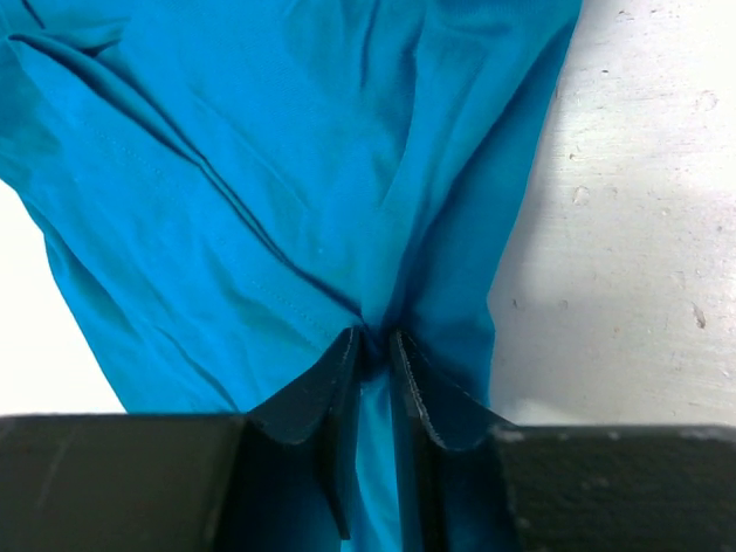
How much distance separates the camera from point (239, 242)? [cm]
It's about 16.2 cm away.

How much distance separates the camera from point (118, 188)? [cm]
It's about 18.9 cm away.

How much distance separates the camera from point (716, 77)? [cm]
It's about 8.9 cm away.

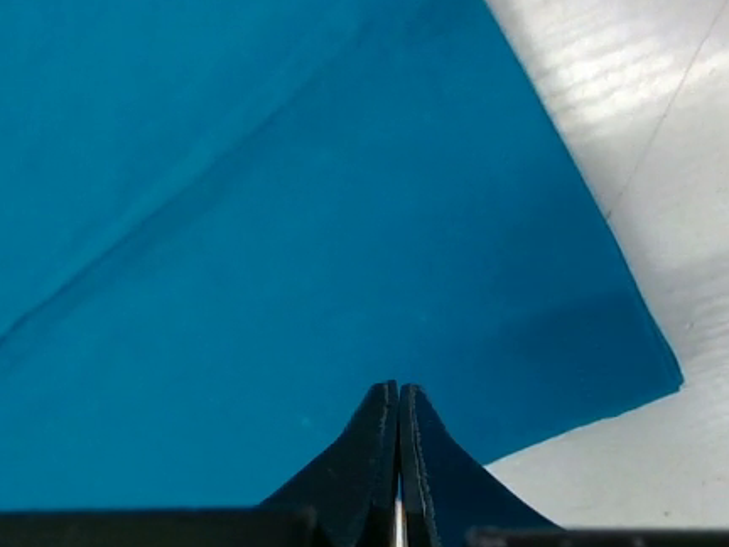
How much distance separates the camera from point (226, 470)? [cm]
It's about 22.8 cm away.

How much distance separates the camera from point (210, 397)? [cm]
It's about 22.4 cm away.

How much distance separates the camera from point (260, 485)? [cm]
It's about 22.4 cm away.

